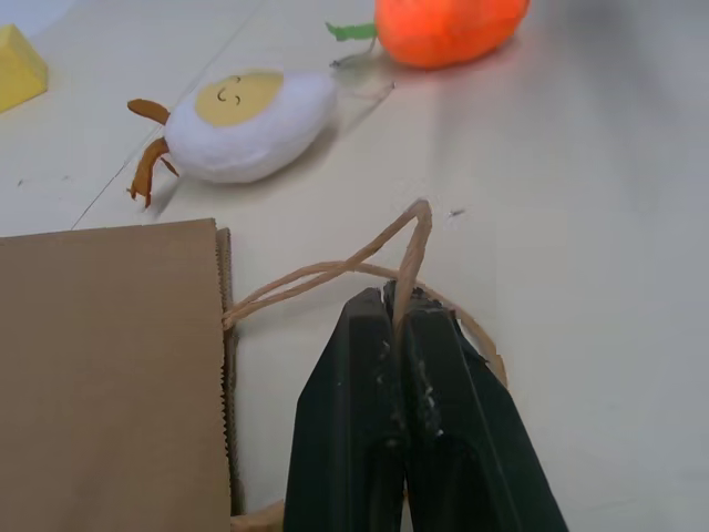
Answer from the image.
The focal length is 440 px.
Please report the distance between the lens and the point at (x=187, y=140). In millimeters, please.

211 mm

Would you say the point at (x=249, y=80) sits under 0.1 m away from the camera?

no

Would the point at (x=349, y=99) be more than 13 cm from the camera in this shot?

yes

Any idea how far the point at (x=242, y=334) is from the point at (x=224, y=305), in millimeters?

13 mm

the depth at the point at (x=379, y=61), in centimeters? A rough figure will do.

29 cm

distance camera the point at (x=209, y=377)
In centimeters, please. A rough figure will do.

15 cm

